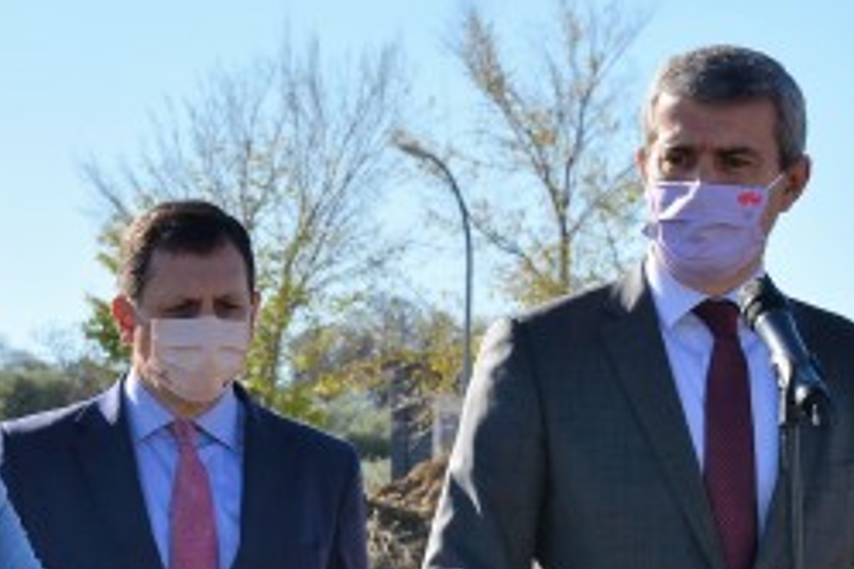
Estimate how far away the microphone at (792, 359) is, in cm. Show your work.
Edge pixels: (755, 277), (820, 424)
Physical size across the view ≈ 23.8 cm
Size in the image = √((820 − 755)² + (424 − 277)²) = 161 px
Focal length ≈ 3000 px
Depth = focal length × physical size / size in the image = 3000 × 23.8 / 161 = 443.5 cm
